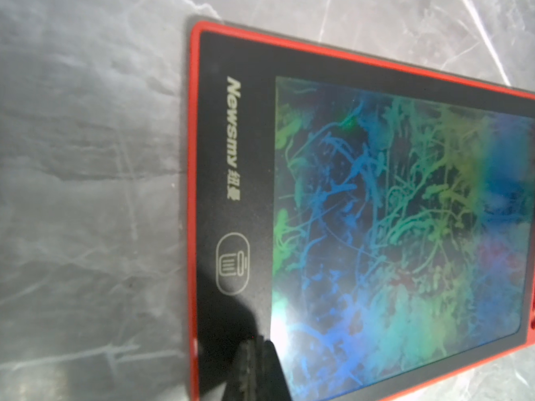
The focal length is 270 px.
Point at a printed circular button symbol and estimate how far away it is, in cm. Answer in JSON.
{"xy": [232, 251], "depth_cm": 9.3}
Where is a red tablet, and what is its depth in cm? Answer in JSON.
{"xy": [369, 168], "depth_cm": 11.2}
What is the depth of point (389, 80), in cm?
11.3
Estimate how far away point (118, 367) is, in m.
0.09
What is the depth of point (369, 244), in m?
0.12
